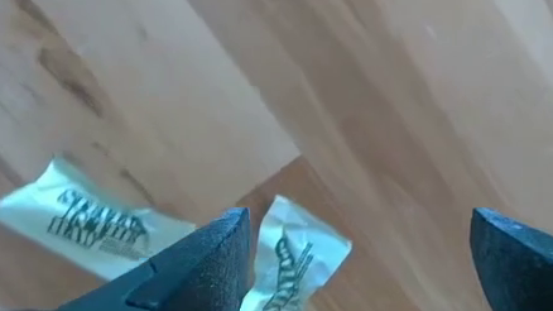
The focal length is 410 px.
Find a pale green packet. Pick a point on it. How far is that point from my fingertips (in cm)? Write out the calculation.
Where the fingertips would meet: pixel (368, 223), depth ≈ 10.9 cm
Pale green packet: pixel (106, 234), depth ≈ 14.8 cm
Ahead = object depth - fingertip depth = 14.8 - 10.9 = 3.9 cm
Right of the fingertips ≈ -9.1 cm
Down from the fingertips ≈ 1.1 cm
Distance = sqrt(ahead^2 + right^2 + down^2) = sqrt(3.9^2 + (-9.1)^2 + 1.1^2) = 10.0 cm
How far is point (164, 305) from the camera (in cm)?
6.1
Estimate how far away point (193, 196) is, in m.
0.15
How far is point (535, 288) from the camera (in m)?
0.08
